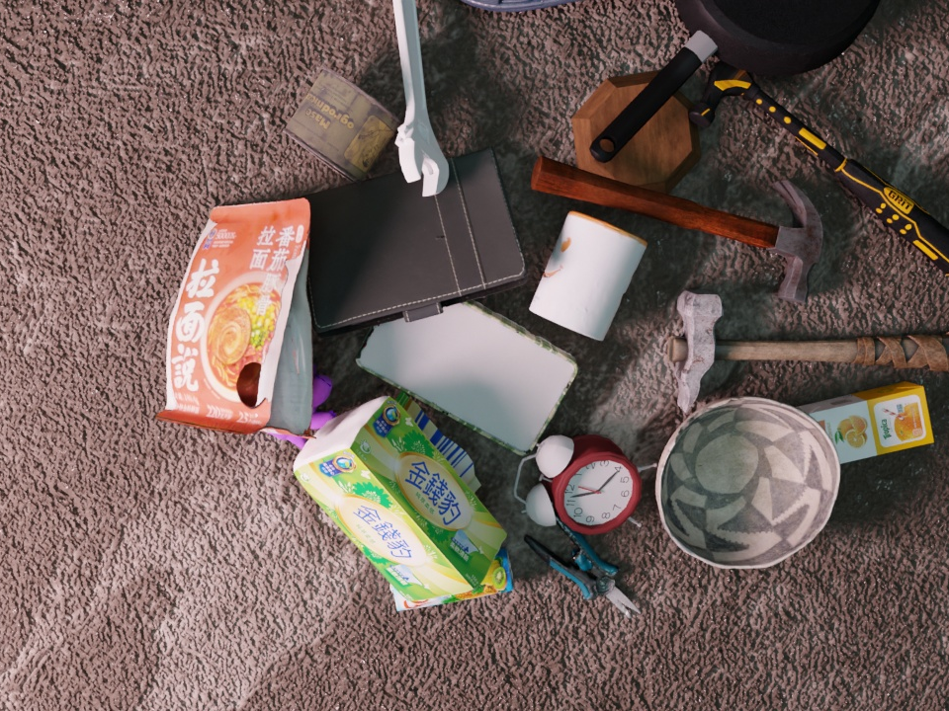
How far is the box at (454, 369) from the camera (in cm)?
91.6
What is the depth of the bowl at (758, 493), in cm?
90.7
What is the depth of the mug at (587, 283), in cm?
88.7
